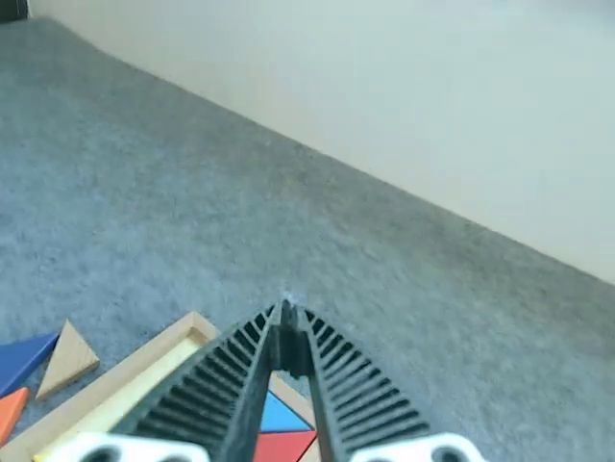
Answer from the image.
Input: Range to the point at (114, 37)? Reply in plain English.
Output: Maybe 23.4 inches.
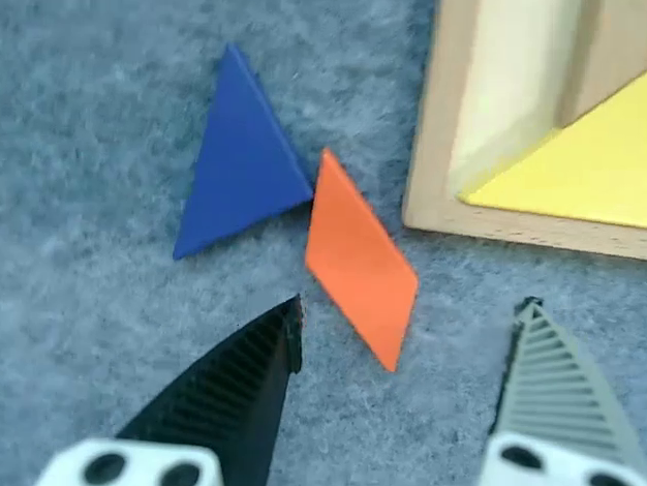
Input: Range to the point at (180, 409)? Reply in plain English.
Output: Maybe 3.5 inches.
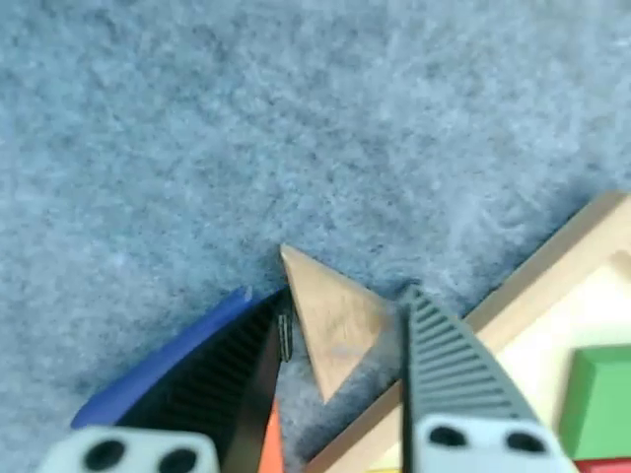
Input: Range to the point at (222, 416)? Reply in plain English.
Output: Maybe 3.3 inches.
